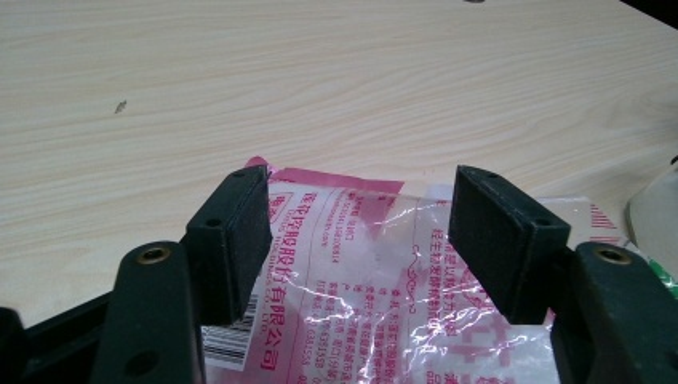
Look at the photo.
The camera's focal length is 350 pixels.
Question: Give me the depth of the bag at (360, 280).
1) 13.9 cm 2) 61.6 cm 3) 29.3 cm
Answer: 1)

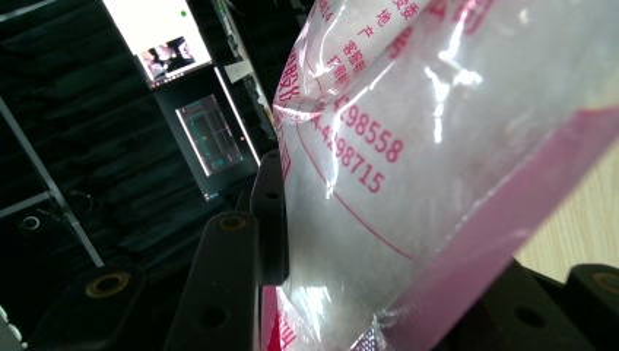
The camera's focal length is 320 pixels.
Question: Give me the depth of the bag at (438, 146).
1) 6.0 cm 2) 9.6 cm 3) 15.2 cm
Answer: 1)

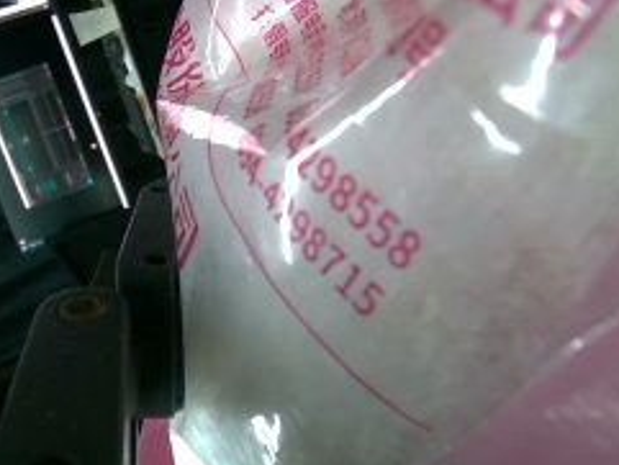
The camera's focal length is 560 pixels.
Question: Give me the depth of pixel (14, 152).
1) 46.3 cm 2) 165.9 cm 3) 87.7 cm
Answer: 2)

